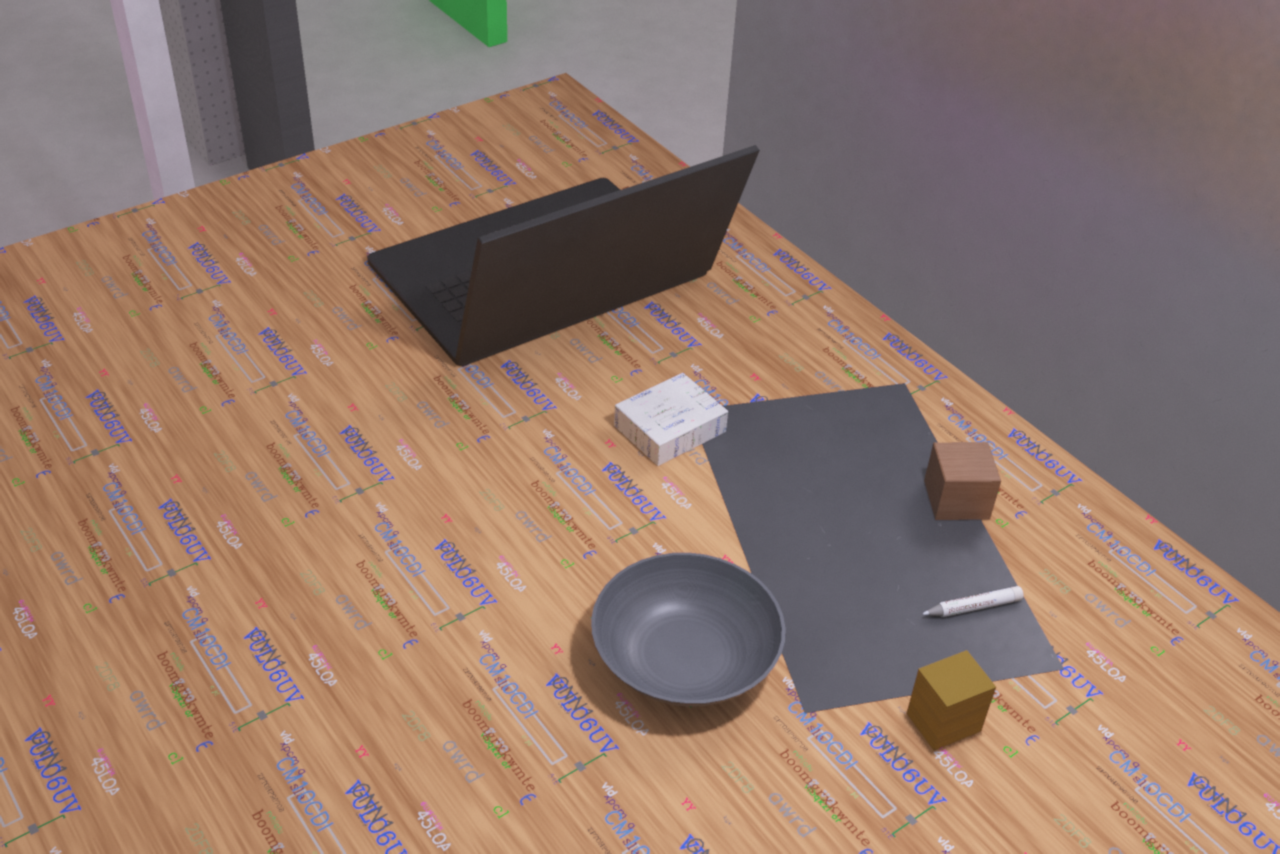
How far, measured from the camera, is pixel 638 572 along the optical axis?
4.123ft

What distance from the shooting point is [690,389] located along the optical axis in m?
1.447

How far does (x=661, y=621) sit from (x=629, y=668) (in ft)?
0.209

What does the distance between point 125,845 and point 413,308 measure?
664 mm

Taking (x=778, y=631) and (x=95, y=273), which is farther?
(x=95, y=273)

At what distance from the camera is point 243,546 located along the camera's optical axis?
1306 millimetres

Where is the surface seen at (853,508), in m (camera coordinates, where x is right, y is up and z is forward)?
(0.203, -0.078, 1.373)

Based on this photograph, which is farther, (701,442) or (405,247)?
(405,247)

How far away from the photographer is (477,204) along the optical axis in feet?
5.667

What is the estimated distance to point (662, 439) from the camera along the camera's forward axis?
139.1 cm

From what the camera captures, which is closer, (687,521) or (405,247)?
(687,521)

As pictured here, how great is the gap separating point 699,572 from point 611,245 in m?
0.378

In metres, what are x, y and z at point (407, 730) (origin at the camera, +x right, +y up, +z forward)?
(-0.188, -0.245, 1.166)

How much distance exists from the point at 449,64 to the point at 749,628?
293.7cm

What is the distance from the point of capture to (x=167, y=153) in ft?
8.065

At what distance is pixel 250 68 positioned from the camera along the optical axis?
3172mm

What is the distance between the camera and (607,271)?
4.940ft
